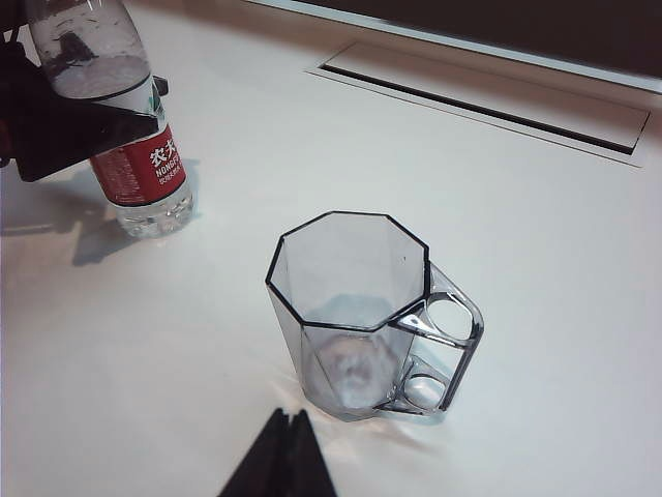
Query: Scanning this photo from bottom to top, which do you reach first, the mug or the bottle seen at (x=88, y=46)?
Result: the mug
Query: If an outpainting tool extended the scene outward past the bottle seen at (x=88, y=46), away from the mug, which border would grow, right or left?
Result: left
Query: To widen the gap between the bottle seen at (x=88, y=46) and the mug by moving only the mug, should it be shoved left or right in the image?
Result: right
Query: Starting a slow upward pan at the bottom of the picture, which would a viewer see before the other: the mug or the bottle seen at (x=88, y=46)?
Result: the mug
